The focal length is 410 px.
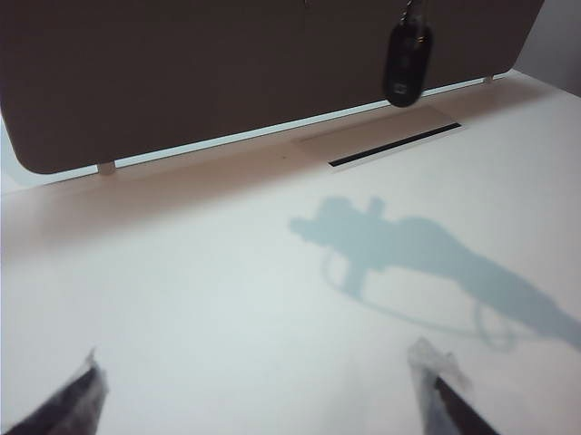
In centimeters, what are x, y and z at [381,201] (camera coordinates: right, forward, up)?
(12.9, 63.5, 2.6)

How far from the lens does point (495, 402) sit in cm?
40.0

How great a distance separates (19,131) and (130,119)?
0.423 ft

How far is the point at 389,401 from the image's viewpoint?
0.388 meters

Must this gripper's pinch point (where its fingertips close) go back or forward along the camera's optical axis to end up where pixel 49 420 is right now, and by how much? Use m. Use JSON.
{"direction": "back", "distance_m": 0.018}

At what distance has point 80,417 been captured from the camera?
8.0 centimetres

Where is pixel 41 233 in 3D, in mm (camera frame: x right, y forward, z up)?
(-303, 489, -17)

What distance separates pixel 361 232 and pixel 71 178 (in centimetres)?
41.1

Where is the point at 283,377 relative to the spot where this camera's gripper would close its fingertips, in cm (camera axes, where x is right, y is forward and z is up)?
(-0.4, 29.6, -11.3)

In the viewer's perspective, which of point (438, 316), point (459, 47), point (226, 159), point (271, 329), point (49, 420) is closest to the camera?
point (49, 420)

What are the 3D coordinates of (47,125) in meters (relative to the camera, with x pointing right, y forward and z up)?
(-0.302, 0.499, 0.112)

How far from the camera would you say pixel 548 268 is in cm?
56.3

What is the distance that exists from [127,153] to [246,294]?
0.936ft

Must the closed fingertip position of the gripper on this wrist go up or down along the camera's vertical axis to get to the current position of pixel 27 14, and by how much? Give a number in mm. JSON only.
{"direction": "up", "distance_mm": 248}

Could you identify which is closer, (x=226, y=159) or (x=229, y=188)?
(x=229, y=188)

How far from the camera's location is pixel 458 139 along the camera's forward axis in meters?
0.838

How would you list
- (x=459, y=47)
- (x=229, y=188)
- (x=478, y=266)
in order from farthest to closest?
(x=459, y=47) → (x=229, y=188) → (x=478, y=266)

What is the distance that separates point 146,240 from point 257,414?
25.2 centimetres

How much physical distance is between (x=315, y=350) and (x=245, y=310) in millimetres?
86

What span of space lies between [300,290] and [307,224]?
12.0 cm

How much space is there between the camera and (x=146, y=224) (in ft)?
1.723

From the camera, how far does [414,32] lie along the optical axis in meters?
0.272

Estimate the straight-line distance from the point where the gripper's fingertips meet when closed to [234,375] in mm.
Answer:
315

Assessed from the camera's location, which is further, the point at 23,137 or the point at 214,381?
the point at 23,137

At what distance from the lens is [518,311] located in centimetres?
49.5

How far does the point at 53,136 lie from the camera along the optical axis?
511mm
